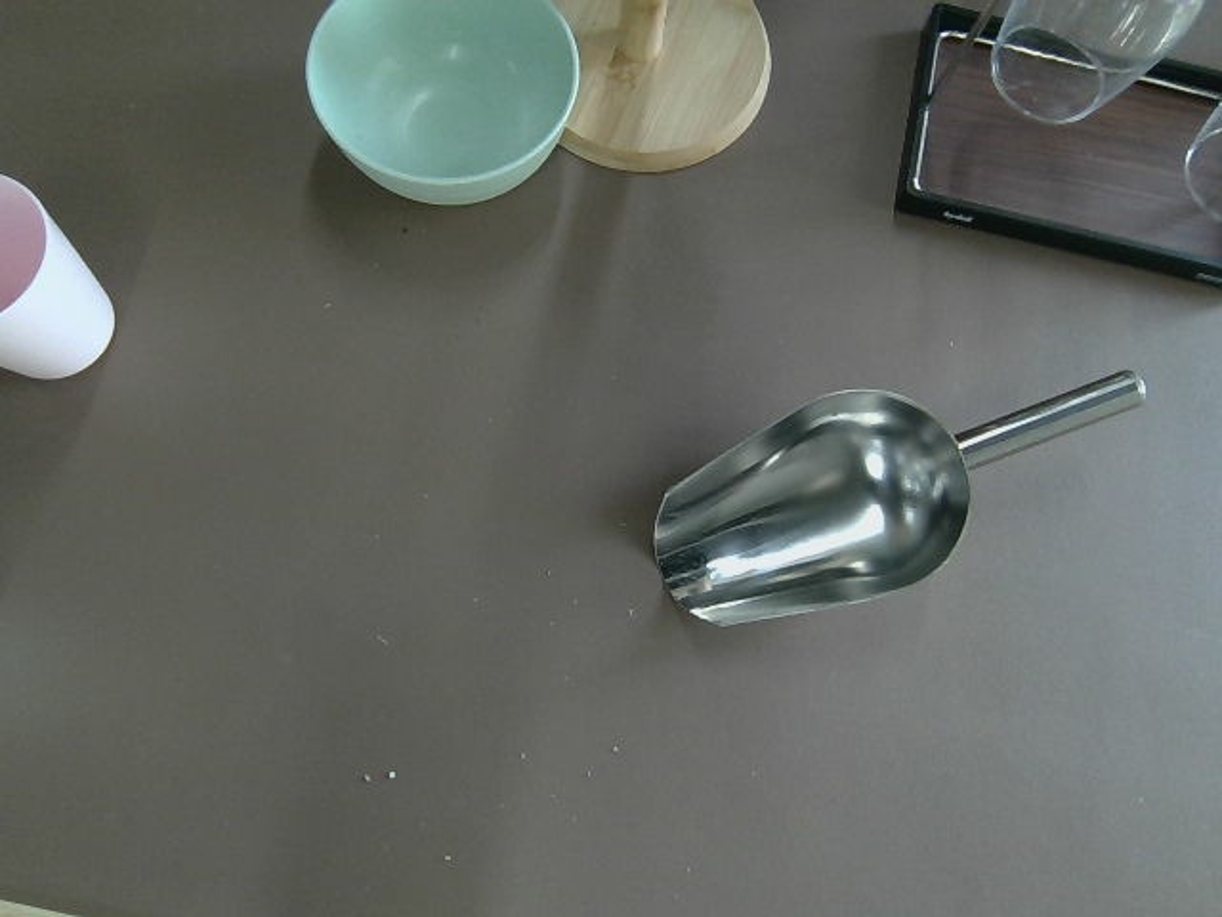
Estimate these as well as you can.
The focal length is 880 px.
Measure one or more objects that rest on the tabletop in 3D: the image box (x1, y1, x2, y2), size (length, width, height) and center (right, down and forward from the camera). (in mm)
1. metal scoop: [655, 371, 1146, 625], [237, 92, 50], [138, 10, 431] mm

